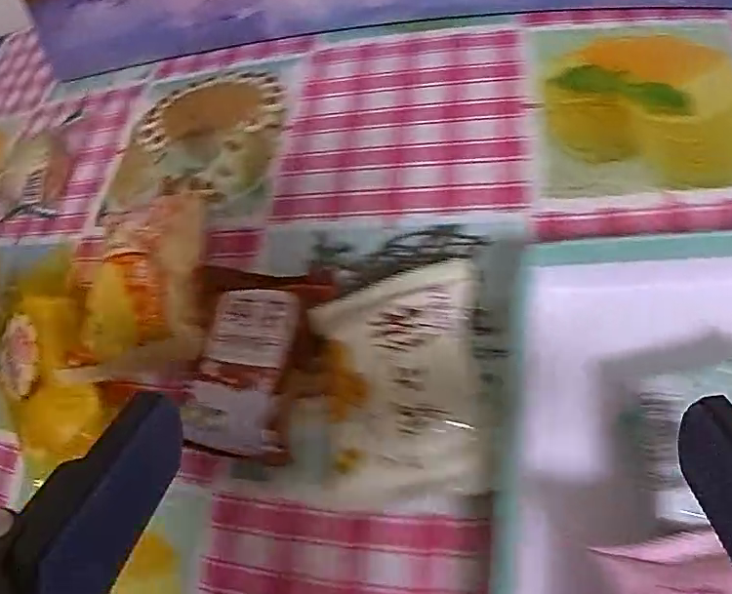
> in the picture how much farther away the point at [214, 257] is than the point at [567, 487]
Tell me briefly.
Close to 93 mm.
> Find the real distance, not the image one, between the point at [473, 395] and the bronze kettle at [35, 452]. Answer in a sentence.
I don't see a bronze kettle.
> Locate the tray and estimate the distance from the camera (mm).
[523, 412], 194 mm
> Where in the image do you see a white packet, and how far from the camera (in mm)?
[416, 353], 214 mm
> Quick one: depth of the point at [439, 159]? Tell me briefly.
273 mm or so.
